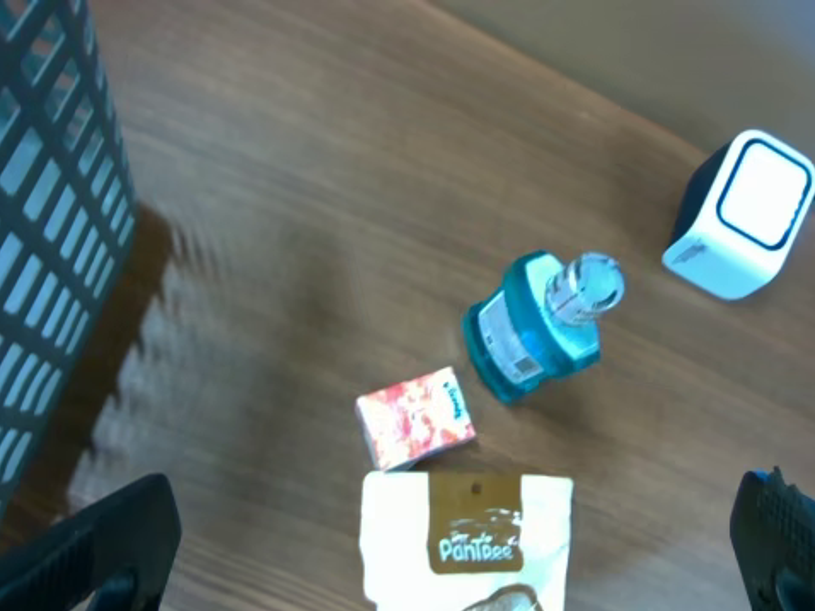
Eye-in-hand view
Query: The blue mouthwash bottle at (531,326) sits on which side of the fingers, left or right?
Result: Right
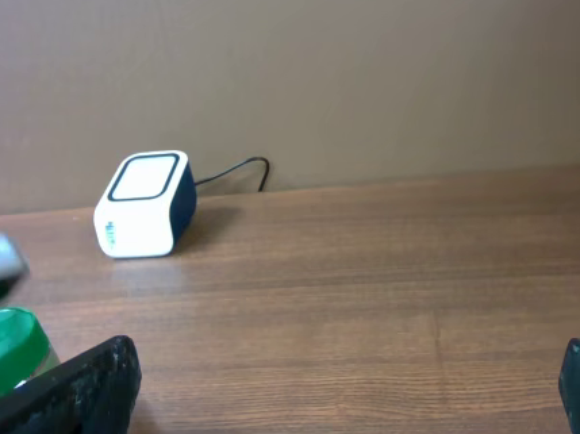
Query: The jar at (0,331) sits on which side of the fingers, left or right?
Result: Left
